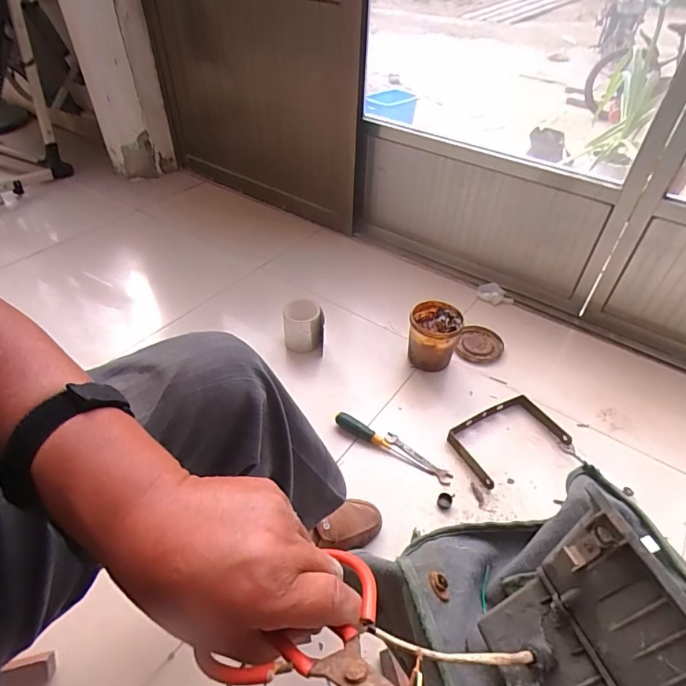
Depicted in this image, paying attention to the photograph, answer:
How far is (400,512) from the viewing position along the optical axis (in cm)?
86.0

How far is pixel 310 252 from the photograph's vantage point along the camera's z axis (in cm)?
155.9

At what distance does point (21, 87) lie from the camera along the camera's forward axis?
205.9 cm

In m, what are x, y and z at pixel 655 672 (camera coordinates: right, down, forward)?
(0.222, 0.234, 0.326)

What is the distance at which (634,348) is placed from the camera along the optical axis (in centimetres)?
115.1

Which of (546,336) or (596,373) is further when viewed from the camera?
(546,336)

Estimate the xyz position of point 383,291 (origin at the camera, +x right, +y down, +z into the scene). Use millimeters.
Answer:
(127, -162, 1444)

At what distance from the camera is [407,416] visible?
101.6 centimetres

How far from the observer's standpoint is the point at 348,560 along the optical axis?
0.296 metres

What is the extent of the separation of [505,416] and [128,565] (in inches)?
35.66

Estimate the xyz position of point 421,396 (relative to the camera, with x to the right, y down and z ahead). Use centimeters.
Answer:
(18.1, 12.3, 106.0)

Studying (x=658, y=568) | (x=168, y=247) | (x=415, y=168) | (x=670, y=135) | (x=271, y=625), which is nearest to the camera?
(x=271, y=625)

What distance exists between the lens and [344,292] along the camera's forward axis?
146.6 cm

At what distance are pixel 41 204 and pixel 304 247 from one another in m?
1.139

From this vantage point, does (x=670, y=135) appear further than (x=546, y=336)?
No

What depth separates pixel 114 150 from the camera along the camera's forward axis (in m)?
2.025

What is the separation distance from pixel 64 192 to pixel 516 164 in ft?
5.692

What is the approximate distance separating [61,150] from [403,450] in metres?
2.285

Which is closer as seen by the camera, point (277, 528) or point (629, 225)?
point (277, 528)

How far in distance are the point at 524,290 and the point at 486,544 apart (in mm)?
948

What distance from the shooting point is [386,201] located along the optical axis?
1482 mm

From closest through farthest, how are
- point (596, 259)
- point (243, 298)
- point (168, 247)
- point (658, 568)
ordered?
1. point (658, 568)
2. point (596, 259)
3. point (243, 298)
4. point (168, 247)

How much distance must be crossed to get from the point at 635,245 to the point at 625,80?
4.511ft
